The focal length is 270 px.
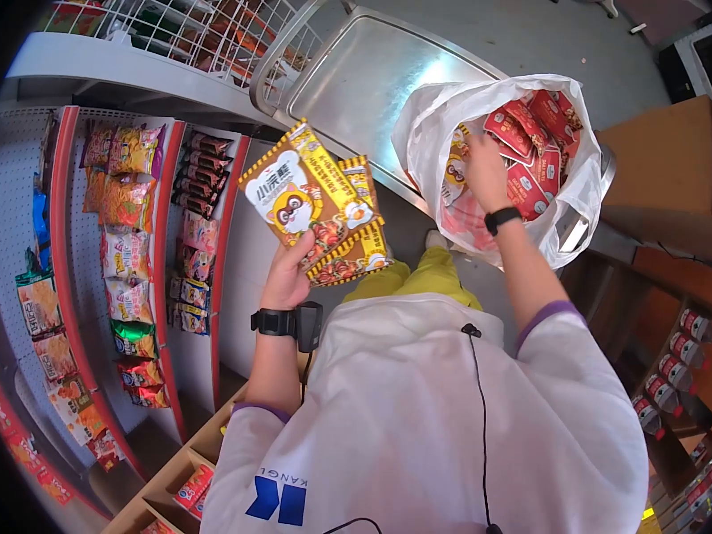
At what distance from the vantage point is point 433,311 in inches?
14.34

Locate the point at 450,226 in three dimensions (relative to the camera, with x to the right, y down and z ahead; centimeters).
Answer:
(16.9, -7.3, 46.6)

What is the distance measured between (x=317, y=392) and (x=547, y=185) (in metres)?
0.563

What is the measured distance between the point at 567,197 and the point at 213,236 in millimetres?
988

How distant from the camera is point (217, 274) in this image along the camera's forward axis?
0.915 m

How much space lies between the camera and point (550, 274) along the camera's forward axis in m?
0.293

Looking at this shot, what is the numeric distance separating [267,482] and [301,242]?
26.4cm

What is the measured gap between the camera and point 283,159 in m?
0.321

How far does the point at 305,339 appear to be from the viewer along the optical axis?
36.4 cm

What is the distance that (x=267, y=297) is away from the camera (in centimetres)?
35.6

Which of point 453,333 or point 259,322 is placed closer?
point 453,333

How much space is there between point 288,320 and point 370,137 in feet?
3.305

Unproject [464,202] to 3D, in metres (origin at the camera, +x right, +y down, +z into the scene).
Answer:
(0.228, -0.137, 0.536)

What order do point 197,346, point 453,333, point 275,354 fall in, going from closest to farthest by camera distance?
point 453,333 → point 275,354 → point 197,346

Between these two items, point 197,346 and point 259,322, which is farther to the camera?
point 197,346

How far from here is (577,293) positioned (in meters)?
0.930

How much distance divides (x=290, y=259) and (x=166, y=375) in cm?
81.9

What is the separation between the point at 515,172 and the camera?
0.468m

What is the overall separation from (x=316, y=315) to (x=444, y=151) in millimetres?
287

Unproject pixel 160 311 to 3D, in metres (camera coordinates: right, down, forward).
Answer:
(-0.582, 0.132, 0.649)

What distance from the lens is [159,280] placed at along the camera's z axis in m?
0.629

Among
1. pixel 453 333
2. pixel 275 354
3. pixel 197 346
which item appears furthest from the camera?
pixel 197 346
